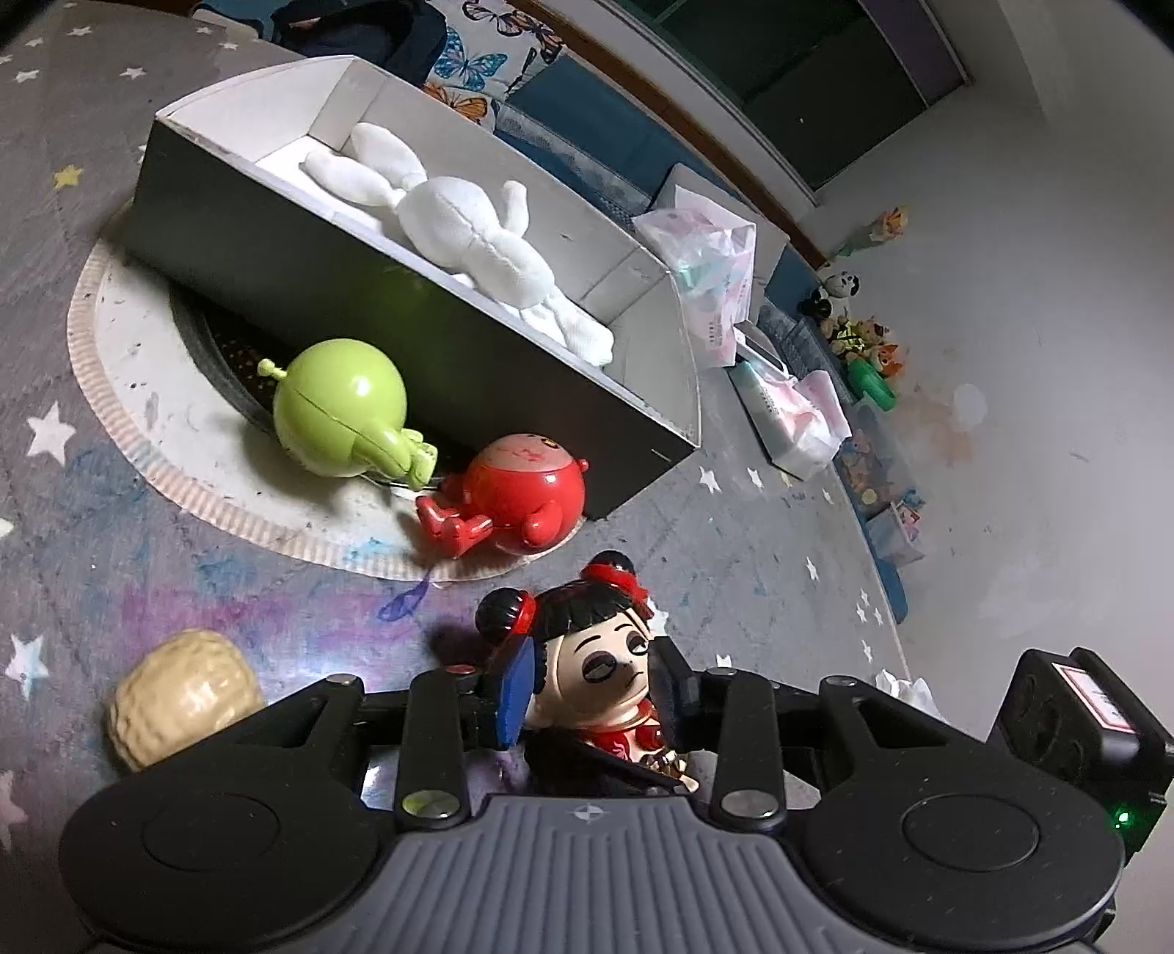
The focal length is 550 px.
Input: Seen from the camera, which direction should I sweep my arm to get from the red toy at (x=523, y=492) over to the green ball toy at (x=340, y=402): left or right?
Output: left
Input: Suppose a bug flipped the camera feed horizontally. Would the red toy at (x=523, y=492) then show up to the left or right of the green ball toy at (x=340, y=402)?
Output: left
